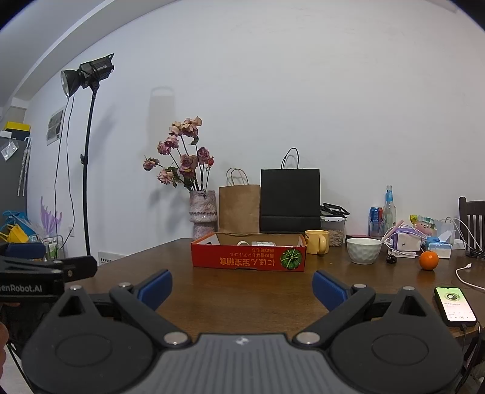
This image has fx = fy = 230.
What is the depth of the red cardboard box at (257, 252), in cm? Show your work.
Actual size ≈ 32.3 cm
Edge pixels: (191, 251), (305, 253)
Size in the image = sqrt((305 - 191)^2 + (253 - 251)^2) = 114 px
Distance = focal length * actual size / size in the image = 230 * 32.3 / 114 = 65.2 cm
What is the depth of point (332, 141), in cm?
95.3
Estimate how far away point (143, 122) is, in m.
1.215
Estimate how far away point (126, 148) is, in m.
1.261
